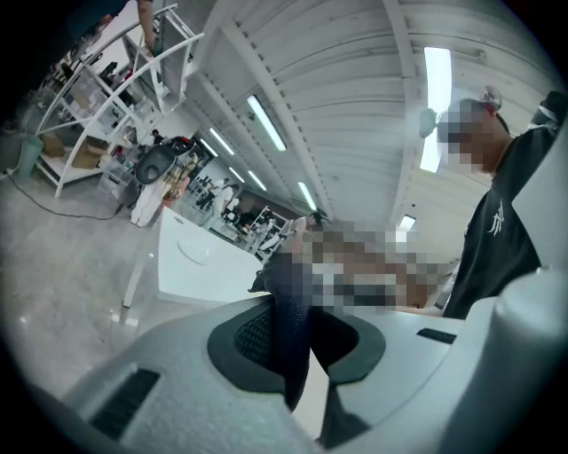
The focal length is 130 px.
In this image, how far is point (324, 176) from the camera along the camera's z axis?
3330 mm

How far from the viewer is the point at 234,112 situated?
3.063m

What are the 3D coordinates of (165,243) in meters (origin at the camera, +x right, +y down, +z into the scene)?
(-0.443, 0.060, 0.387)

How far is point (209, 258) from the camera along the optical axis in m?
0.574

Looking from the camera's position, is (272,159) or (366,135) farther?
(272,159)

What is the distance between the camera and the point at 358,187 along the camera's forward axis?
2791 millimetres

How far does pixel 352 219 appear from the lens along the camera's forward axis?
13.814 ft

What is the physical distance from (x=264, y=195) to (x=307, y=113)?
11.904 feet

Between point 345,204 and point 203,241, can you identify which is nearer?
point 203,241

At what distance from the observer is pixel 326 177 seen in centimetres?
334.2

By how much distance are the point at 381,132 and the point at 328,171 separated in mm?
1649

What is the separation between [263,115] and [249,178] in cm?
338.9

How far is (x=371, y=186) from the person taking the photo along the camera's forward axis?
97.57 inches

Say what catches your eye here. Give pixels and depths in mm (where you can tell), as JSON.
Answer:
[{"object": "cloth", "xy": [290, 330]}, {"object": "plate", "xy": [197, 250], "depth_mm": 541}]

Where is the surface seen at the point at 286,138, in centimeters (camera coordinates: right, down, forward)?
(-2.7, -217.7, 294.8)

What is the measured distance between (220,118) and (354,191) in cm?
508.1

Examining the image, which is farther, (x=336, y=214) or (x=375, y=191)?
(x=336, y=214)

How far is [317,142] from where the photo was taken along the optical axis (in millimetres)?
2459
